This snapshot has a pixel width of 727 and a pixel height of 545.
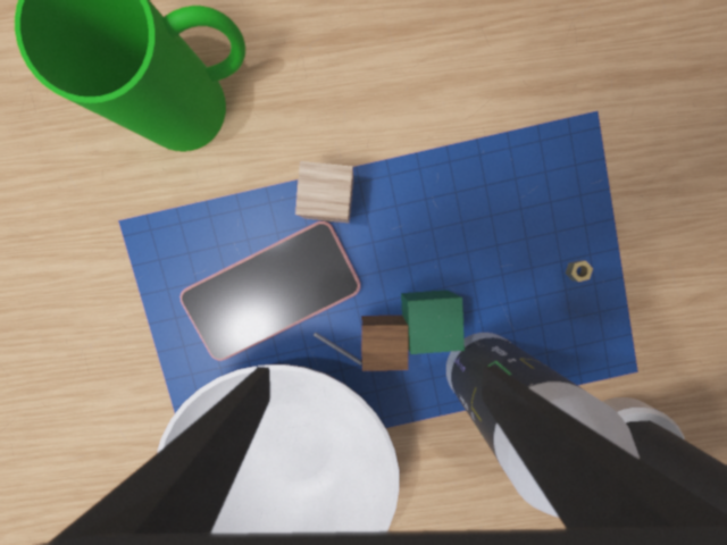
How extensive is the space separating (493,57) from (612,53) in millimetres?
99

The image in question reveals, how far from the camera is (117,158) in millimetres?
263

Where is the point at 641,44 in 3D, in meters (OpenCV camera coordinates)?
(0.229, -0.188, 0.260)

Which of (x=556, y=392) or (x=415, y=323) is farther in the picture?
(x=415, y=323)

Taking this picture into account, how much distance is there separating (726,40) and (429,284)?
0.32 m

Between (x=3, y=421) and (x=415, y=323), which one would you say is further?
(x=3, y=421)

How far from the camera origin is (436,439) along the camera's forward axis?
0.29m

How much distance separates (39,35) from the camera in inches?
7.02

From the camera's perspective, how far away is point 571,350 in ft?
0.92

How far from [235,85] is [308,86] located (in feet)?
0.20

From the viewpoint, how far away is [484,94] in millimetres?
262

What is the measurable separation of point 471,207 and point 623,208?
0.13 meters

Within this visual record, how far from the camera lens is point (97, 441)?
0.931 ft

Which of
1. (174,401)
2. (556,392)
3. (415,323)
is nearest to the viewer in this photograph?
(556,392)

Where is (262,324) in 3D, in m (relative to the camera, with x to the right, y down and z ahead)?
(-0.085, 0.044, 0.267)

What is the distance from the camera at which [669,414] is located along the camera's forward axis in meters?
0.29

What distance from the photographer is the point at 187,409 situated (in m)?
0.23
